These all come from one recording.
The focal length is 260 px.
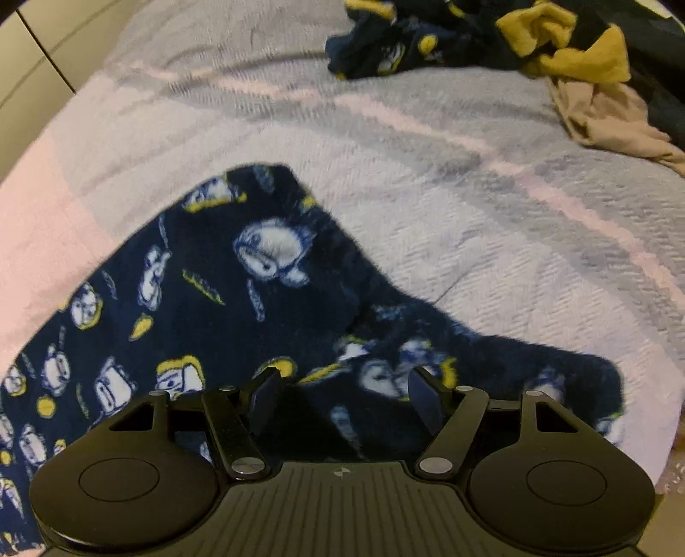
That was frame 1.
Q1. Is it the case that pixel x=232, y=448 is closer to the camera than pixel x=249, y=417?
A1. Yes

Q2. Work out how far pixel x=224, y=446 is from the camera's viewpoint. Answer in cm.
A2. Roughly 6.3 centimetres

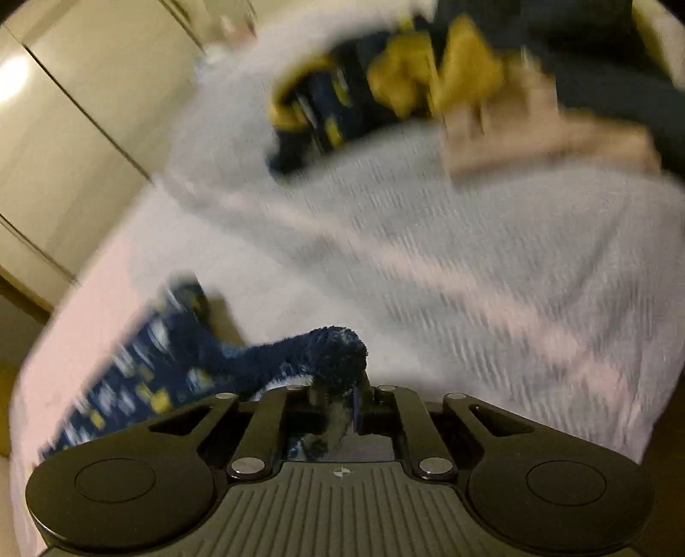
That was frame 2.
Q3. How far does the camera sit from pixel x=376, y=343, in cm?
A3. Roughly 14.3 centimetres

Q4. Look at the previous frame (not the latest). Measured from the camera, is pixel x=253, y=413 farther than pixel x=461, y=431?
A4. Yes

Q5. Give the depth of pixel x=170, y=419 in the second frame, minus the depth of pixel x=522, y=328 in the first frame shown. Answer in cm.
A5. -7.1 centimetres

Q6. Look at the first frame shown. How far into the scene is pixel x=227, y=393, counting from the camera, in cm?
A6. Roughly 9.5 centimetres

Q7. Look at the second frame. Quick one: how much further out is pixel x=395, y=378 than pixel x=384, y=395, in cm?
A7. Roughly 3.4 centimetres

